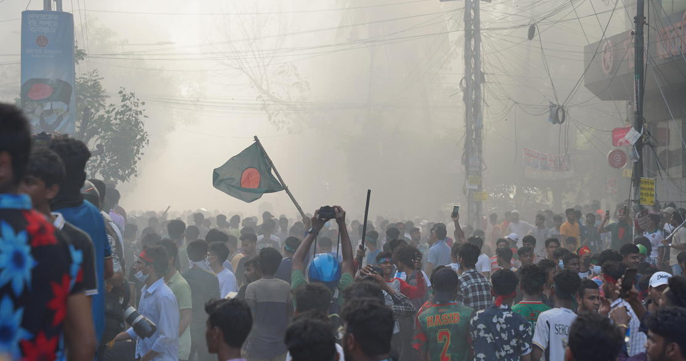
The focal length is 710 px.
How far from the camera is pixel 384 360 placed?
367 cm

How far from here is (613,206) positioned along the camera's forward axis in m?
45.8

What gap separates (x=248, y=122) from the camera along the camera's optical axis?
248 ft

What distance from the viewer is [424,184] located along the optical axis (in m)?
48.7

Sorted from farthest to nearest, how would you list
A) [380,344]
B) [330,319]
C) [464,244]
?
[464,244] > [330,319] > [380,344]

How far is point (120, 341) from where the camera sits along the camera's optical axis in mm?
6372

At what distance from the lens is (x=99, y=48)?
4628 centimetres

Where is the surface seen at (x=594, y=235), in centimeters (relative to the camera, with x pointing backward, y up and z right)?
(-1776, -136, 626)

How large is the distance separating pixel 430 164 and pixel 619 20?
20.1 m

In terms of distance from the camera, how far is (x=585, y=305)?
5.95 meters

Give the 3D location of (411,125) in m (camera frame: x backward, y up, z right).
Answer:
(-50.31, 3.84, 4.86)

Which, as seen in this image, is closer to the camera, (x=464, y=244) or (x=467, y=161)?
(x=464, y=244)

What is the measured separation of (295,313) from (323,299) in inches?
22.5

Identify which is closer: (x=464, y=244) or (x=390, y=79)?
(x=464, y=244)

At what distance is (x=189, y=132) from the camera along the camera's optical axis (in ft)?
255

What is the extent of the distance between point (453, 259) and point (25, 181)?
744cm

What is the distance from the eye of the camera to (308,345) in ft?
11.4

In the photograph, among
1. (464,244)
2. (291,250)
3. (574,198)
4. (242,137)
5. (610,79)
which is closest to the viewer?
(464,244)

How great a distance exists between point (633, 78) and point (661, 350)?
20492mm

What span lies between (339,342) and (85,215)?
2.44 m

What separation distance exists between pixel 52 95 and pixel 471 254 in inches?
448

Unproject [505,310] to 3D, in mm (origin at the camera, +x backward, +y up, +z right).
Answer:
(-5889, -1075, 1342)

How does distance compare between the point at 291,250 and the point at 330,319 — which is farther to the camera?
the point at 291,250
